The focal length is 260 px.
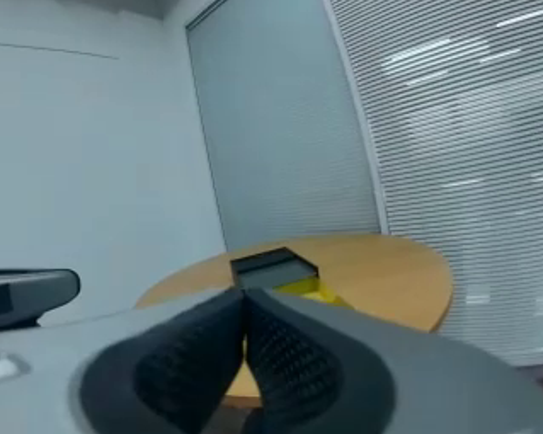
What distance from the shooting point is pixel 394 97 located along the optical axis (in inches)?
40.27

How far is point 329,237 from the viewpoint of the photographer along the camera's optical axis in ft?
4.092

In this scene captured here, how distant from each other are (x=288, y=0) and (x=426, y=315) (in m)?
1.573

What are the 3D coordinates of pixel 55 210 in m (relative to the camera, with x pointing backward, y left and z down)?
(-1.157, 1.182, 0.013)

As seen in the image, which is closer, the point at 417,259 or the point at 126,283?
the point at 417,259

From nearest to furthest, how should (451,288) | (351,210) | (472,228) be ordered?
(451,288) → (472,228) → (351,210)

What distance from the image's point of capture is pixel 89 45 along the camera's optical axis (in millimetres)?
1254

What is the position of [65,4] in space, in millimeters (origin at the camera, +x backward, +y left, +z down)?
(-1084, 1456, -1436)

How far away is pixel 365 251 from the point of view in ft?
3.157

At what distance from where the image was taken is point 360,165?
47.34 inches

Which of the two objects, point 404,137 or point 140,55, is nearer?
point 404,137

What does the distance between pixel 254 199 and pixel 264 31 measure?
105.3 centimetres

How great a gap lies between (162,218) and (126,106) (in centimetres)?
81.6

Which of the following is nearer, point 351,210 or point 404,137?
point 404,137

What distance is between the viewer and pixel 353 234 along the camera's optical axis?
3.958ft

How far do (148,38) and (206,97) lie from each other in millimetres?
762

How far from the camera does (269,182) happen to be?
5.016 feet

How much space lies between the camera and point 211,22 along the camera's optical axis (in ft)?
4.852

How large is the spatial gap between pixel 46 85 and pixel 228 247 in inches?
64.03

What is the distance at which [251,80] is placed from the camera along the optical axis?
4.668 ft

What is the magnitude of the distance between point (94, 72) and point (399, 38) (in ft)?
5.997

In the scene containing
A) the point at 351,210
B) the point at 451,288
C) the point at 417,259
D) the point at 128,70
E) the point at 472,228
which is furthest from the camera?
the point at 128,70

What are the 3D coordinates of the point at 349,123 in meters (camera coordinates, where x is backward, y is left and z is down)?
(-1.173, -0.388, -0.442)
